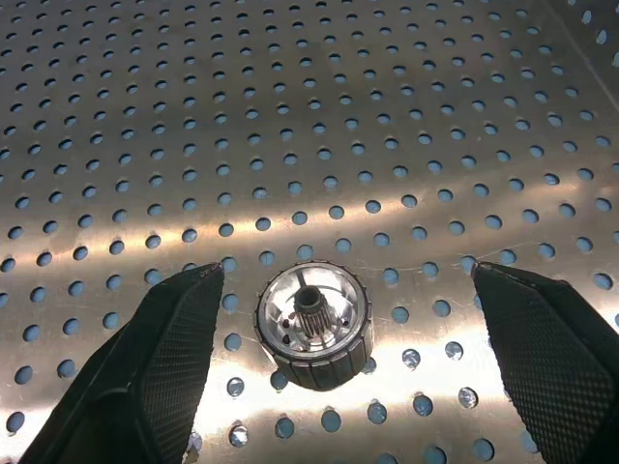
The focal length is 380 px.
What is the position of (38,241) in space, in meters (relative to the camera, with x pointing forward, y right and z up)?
(0.211, -0.149, -0.005)

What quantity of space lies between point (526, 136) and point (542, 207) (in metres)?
0.047

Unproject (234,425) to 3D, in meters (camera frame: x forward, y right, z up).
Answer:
(0.162, -0.030, -0.083)

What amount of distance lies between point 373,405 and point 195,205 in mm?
139

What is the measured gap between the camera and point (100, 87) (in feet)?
0.872

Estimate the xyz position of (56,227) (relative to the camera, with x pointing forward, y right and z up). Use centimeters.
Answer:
(21.6, -14.2, 0.3)

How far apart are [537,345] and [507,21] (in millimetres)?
269

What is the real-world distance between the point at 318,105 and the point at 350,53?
49 mm

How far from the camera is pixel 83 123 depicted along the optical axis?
251 mm

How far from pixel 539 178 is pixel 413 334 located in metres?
0.115

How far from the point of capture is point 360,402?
0.535ft

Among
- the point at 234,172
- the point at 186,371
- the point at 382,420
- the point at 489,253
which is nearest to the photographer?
the point at 186,371

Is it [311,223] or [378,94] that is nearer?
[311,223]

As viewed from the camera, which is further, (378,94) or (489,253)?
(378,94)

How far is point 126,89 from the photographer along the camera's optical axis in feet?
0.863

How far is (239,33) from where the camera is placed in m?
0.282

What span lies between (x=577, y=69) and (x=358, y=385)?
0.788 feet

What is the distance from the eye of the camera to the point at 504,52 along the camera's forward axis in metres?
0.250

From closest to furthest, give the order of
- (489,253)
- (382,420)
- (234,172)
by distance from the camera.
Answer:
1. (382,420)
2. (489,253)
3. (234,172)

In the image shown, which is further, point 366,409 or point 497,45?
point 497,45

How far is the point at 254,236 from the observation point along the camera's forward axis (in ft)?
0.672

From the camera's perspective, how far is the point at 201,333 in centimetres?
8.5

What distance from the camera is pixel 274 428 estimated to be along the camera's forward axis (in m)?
0.161
